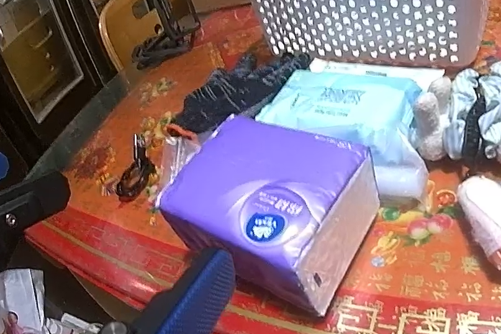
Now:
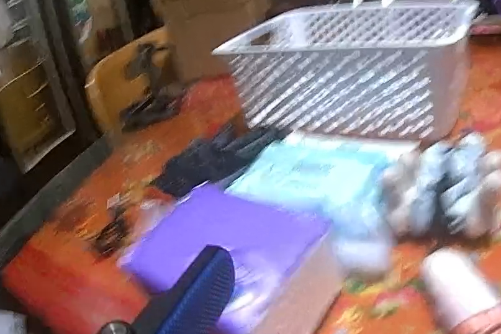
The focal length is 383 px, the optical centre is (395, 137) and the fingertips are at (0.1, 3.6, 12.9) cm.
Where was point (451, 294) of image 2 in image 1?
[487, 221]
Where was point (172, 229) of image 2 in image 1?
[202, 163]
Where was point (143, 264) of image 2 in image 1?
[173, 203]
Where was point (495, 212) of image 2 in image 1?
out of view
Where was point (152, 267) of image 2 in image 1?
[183, 204]
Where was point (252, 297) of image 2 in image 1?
[296, 230]
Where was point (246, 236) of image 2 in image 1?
[281, 167]
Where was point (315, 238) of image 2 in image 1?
[354, 165]
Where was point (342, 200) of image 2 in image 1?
[376, 126]
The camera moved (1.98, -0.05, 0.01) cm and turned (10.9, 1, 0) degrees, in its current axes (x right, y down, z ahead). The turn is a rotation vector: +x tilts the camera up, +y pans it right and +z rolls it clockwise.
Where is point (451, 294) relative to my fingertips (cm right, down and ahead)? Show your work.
Same point in image 1: (487, 221)
Lens distortion: significant, but it mostly cancels in the depth
With the camera's turn undone = (487, 221) rotated by (-10.9, -1, 0) degrees = (486, 301)
Shift in x = 486 - 451 = 35 px
Pixels from centre = 486 - 395 = 91 px
Depth = (focal length * move right - pixels from centre * move ahead) / shift = (383 * 1.98 - 91 * 0.01) / 35 = (758.34 - 0.91) / 35 = 757.43 / 35 = 21.6 cm
Right of the camera: about 3.4 cm
Down from the camera: about 9.5 cm
Offset = (right, down, depth) - fingertips = (3.4, 9.5, 21.6) - (0.1, 3.6, 12.9) = (3.3, 5.9, 8.7) cm
Is that point where the fingertips would close? no
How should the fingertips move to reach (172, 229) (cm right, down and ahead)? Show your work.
Same point in image 1: (202, 163)
Lens distortion: too large to triangulate
Depth by eye: about 21.6 cm
Right of the camera: about -14.7 cm
Down from the camera: about 6.1 cm
Offset = (right, down, depth) - fingertips = (-14.7, 6.1, 21.6) - (0.1, 3.6, 12.9) = (-14.8, 2.5, 8.7) cm
Is that point where the fingertips would close? no
